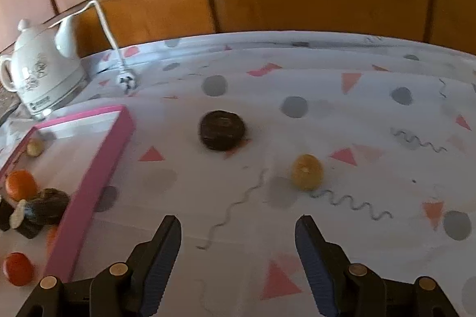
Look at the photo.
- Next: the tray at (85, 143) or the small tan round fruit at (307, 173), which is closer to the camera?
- The small tan round fruit is in front.
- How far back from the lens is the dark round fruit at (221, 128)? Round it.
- That's 23 cm.
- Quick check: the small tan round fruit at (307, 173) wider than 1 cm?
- yes
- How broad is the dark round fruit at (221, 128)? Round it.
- Somewhere near 4 cm.
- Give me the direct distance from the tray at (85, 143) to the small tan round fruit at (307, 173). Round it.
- I get 25 cm.
